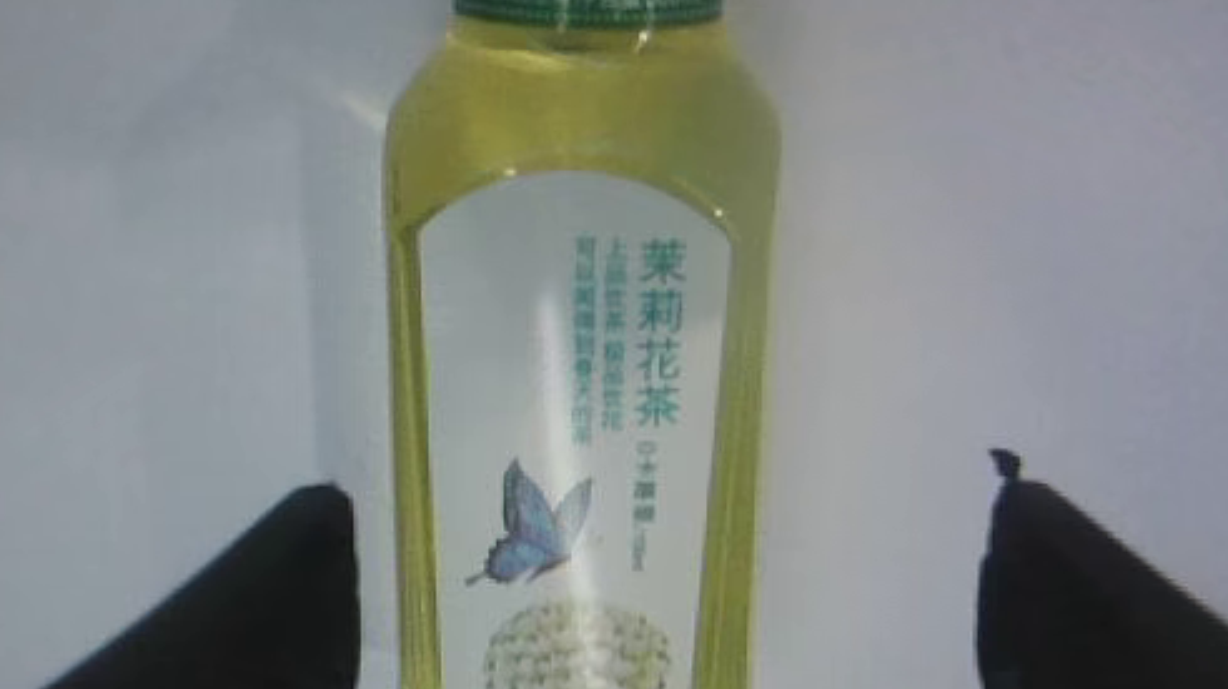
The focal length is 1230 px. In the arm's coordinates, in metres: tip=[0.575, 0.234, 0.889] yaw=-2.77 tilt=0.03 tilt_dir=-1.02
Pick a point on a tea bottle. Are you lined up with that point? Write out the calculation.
Tea bottle: at (577, 314)
Spot straight below the gripper: (668, 349)
Gap right in the picture: about -0.013 m
Gap up in the picture: about 0.005 m
Picture right, in the arm's axes = (cos(yaw), sin(yaw)) = (cos(-2.77), sin(-2.77)) = (-0.932, -0.363)
Picture up, in the arm's axes = (-sin(yaw), cos(yaw)) = (0.363, -0.932)
Move = gap right * picture right + gap up * picture up = -0.013 * (-0.932, -0.363) + 0.005 * (0.363, -0.932) = (0.014, 0.000) m
Goal = tip + move = (0.575, 0.234) + (0.014, 0.000) = (0.589, 0.234) m
Distance to move = sqrt(0.014^2 + 0.000^2) = 0.014 m
Lined up (within 0.02 m)? 0.014 < 0.02, so yes
